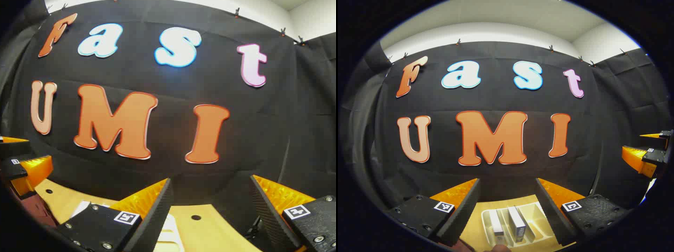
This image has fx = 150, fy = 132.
[request] Find the distance between the spot at column 104, row 196 and the camera. (Unit: cm)
[reply] 64.3
[request] Range to the spot at column 250, row 157 in cm?
[reply] 60.9
[request] Depth reading at the spot at column 324, row 168 in cm?
[reply] 38.8
